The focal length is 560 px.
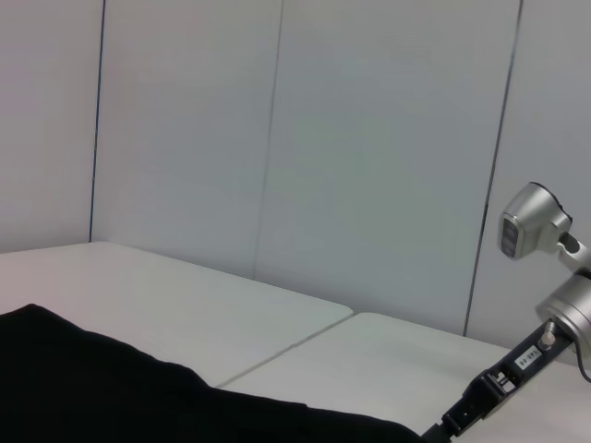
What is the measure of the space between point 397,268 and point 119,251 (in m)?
0.535

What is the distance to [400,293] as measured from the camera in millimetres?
909

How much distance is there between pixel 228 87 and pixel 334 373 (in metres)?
0.574

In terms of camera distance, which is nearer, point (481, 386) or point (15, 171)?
point (481, 386)

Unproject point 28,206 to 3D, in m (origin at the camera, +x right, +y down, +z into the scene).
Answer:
(-0.483, -0.034, 1.050)

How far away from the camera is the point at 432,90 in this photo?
85.6 cm

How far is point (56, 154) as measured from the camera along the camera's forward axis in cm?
107.8

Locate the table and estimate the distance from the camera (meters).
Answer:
[232,315], 0.805 meters

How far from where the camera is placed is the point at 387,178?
901 millimetres

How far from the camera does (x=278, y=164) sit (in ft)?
3.232

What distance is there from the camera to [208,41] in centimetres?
101.7

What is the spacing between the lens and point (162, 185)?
1097 millimetres

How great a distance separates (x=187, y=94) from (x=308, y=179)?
0.946 ft

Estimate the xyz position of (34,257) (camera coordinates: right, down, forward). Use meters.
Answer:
(-0.439, 0.056, 0.978)

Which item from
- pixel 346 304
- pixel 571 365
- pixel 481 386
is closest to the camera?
pixel 481 386

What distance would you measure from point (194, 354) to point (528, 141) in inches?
21.41

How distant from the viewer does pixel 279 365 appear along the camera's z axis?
0.657 m

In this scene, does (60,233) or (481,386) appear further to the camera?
(60,233)

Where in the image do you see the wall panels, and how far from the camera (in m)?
(295, 138), 0.965 m
